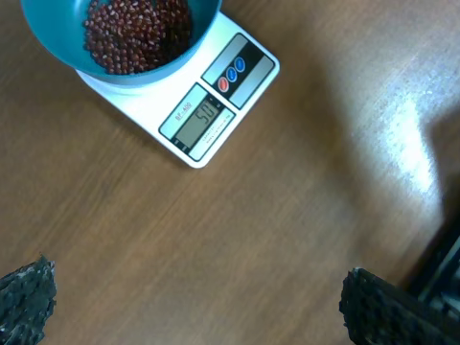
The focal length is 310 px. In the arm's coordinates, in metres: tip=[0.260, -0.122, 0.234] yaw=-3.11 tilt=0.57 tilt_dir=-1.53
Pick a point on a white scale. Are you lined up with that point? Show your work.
White scale: at (189, 108)
Where the gripper would land: (203, 230)
Error right in the picture ≈ -0.016 m
Error up in the picture ≈ 0.129 m
Picture right, in the arm's axes = (cos(yaw), sin(yaw)) = (cos(-3.11), sin(-3.11)) = (-1.000, -0.032)
Picture up, in the arm's axes = (-sin(yaw), cos(yaw)) = (0.032, -1.000)
Move = error right × picture right + error up × picture up = -0.016 × (-1.000, -0.032) + 0.129 × (0.032, -1.000) = (0.020, -0.128) m
New position = tip + move = (0.260, -0.122) + (0.020, -0.128) = (0.280, -0.250) m
Distance to move = √(0.020² + (-0.128)²) = 0.130 m
Lined up (within 0.02 m)? 0.130 ≥ 0.02, so no
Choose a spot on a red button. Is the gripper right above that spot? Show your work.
Red button: at (223, 82)
Where the gripper would land: (203, 230)
Error right in the picture ≈ 0.020 m
Error up in the picture ≈ 0.158 m
Picture right, in the arm's axes = (cos(yaw), sin(yaw)) = (cos(-3.11), sin(-3.11)) = (-1.000, -0.032)
Picture up, in the arm's axes = (-sin(yaw), cos(yaw)) = (0.032, -1.000)
Move = error right × picture right + error up × picture up = 0.020 × (-1.000, -0.032) + 0.158 × (0.032, -1.000) = (-0.015, -0.159) m
New position = tip + move = (0.260, -0.122) + (-0.015, -0.159) = (0.245, -0.281) m
Distance to move = √((-0.015)² + (-0.159)²) = 0.160 m
Lined up (within 0.02 m)? 0.160 ≥ 0.02, so no
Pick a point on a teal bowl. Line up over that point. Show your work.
Teal bowl: at (55, 17)
Where the gripper would land: (203, 230)
Error right in the picture ≈ -0.138 m
Error up in the picture ≈ 0.195 m
Picture right, in the arm's axes = (cos(yaw), sin(yaw)) = (cos(-3.11), sin(-3.11)) = (-1.000, -0.032)
Picture up, in the arm's axes = (-sin(yaw), cos(yaw)) = (0.032, -1.000)
Move = error right × picture right + error up × picture up = -0.138 × (-1.000, -0.032) + 0.195 × (0.032, -1.000) = (0.144, -0.191) m
New position = tip + move = (0.260, -0.122) + (0.144, -0.191) = (0.404, -0.313) m
Distance to move = √(0.144² + (-0.191)²) = 0.239 m
Lined up already (within 0.02 m)? 0.239 ≥ 0.02, so no
